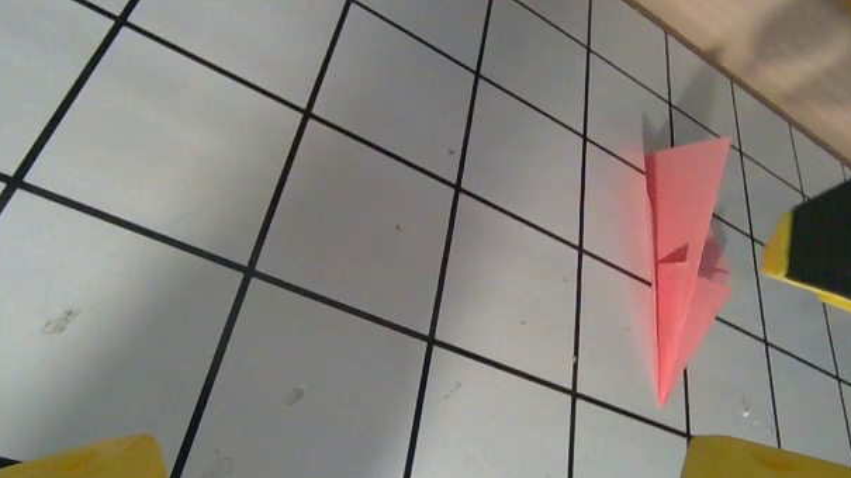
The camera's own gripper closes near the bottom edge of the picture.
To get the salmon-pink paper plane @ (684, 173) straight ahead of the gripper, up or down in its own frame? down
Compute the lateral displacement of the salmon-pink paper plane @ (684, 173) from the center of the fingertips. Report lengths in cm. right: 20.2
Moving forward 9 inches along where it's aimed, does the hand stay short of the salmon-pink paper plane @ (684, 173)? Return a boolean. True
